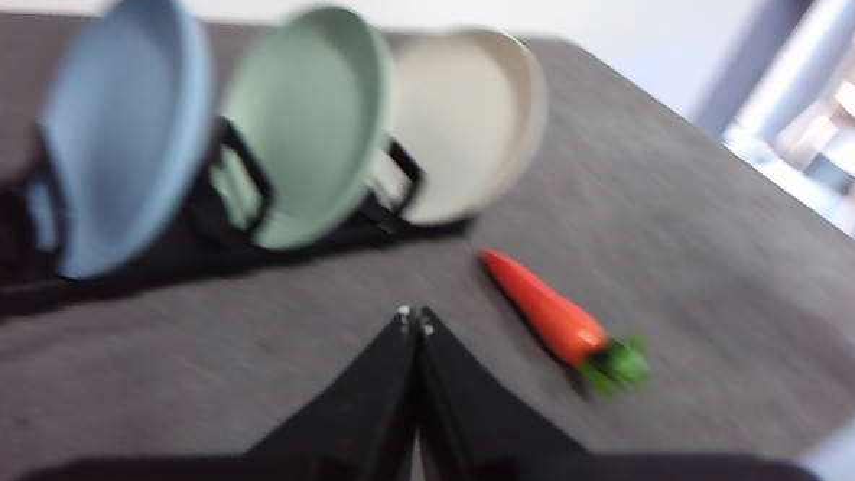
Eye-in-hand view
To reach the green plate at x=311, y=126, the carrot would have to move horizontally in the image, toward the left.
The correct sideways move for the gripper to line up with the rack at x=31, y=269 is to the left.
